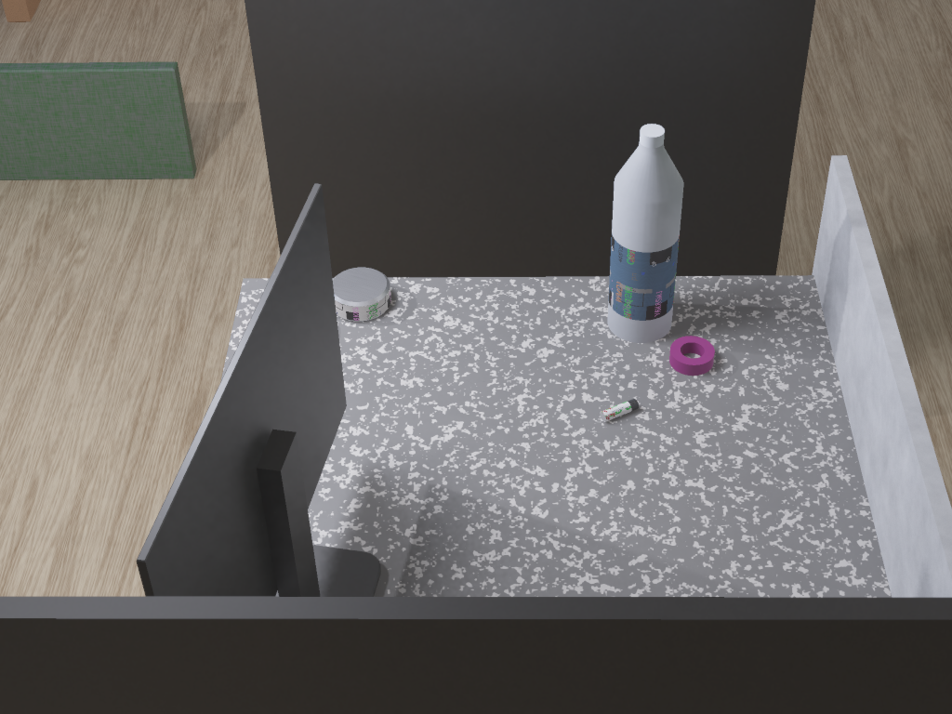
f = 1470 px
The surface at (902, 621) and the battery at (619, 410) sit about 0.86m from each other.
Measured from the camera, the closer of the monitor at (253, 452) and the battery at (619, 410) is the monitor.
Looking at the surface at (9, 435) and the can at (361, 294), the one further back is the surface at (9, 435).
In the depth comparison of the surface at (545, 185) and the surface at (346, 342), the closer one is the surface at (346, 342).
A string stretched from the monitor at (253, 452) to the surface at (545, 185) would measure 1.09m.
The vector from the can at (361, 294) to the surface at (346, 342) has a length of 0.07m.
